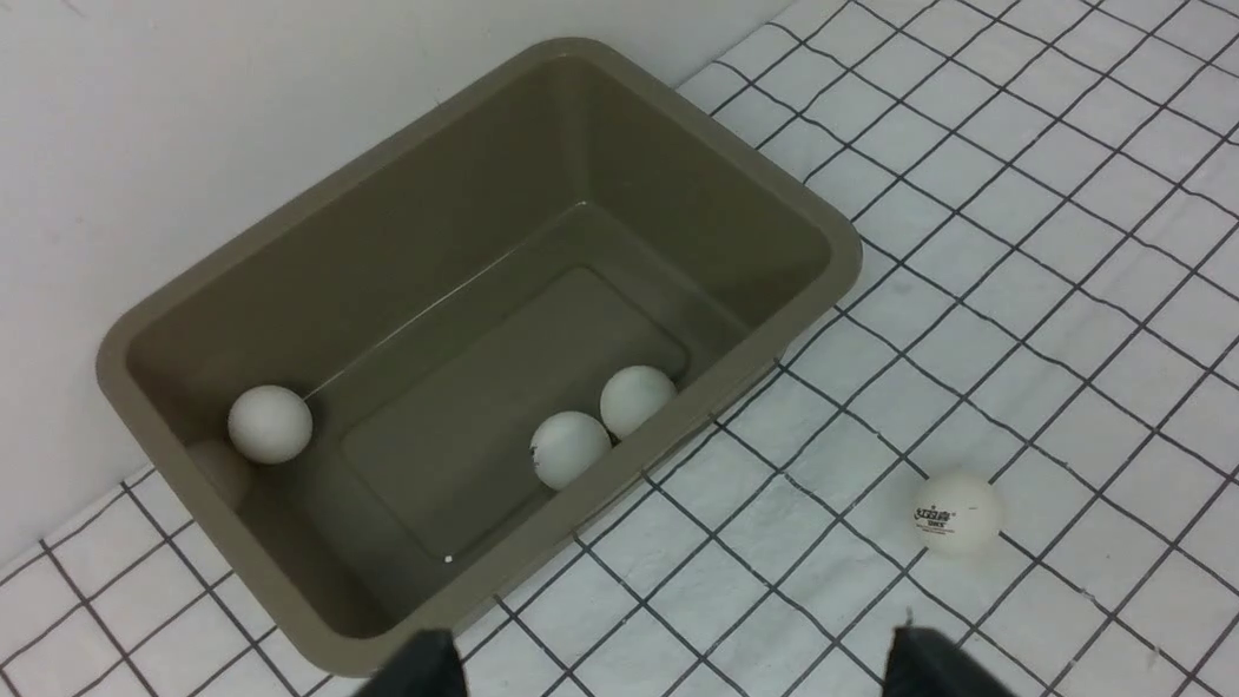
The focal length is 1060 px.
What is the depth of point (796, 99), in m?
0.670
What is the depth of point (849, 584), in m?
0.499
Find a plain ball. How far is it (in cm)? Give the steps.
Location: (271, 414)
Opposite edges: (228, 424), (311, 424)
Span in pixels = 311 - 228 = 83 px
Actual span ≈ 4.0 cm
Depth = focal length × actual span / span in pixels = 1060 × 4.0 / 83 = 51.1 cm
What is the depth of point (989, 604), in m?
0.489
